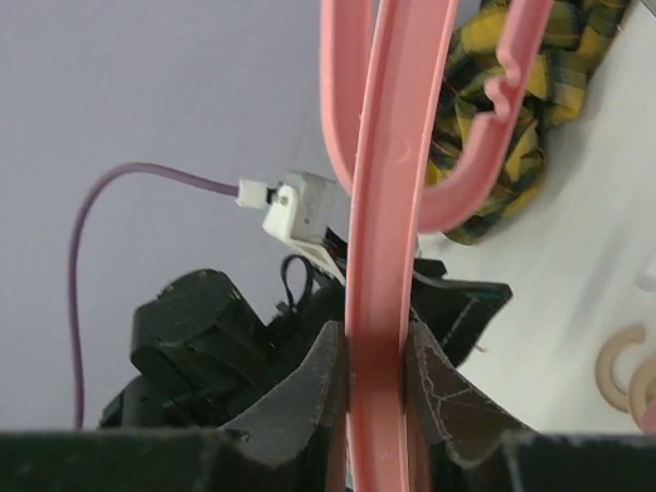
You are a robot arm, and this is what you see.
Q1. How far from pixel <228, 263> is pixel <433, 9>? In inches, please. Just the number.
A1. 26.6

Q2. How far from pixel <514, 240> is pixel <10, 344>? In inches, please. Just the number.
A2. 24.3

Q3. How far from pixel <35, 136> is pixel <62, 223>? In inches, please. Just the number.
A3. 4.0

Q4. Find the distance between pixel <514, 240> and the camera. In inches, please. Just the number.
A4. 25.0

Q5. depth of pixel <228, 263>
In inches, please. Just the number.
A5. 30.1

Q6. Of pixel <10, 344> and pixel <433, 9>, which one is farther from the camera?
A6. pixel <10, 344>

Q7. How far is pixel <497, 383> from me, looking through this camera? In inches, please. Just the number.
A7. 23.2

